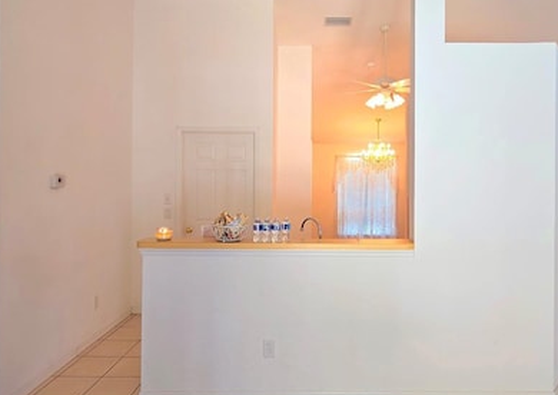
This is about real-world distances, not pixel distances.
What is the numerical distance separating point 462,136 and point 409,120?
391 millimetres

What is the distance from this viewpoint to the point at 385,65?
18.9 ft

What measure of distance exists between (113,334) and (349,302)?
2494mm

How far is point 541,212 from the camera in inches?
102

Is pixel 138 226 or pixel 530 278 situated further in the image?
pixel 138 226

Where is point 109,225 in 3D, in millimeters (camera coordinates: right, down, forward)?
(-1616, 262, 4084)

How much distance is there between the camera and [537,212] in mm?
2590

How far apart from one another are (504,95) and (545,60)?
0.35 metres

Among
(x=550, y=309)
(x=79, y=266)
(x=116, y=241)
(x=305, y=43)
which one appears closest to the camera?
(x=550, y=309)

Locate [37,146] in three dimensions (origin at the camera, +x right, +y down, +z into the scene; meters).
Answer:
(-1.70, -0.37, 3.04)

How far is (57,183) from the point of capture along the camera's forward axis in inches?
128

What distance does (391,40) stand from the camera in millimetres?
5175

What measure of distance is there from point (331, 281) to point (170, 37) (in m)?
3.28

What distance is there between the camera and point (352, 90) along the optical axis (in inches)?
264

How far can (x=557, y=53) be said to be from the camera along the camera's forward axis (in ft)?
8.37

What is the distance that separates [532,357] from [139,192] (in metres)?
3.92

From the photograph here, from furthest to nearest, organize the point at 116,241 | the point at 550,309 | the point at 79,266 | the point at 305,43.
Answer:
the point at 305,43
the point at 116,241
the point at 79,266
the point at 550,309

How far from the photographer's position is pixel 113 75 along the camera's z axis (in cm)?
412

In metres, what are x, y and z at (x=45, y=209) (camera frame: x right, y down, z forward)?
(-1.70, 0.08, 3.14)

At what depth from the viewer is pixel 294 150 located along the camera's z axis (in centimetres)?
542

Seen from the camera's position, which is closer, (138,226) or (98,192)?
(98,192)

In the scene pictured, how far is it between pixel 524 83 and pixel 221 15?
10.5ft

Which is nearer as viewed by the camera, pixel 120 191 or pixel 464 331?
pixel 464 331
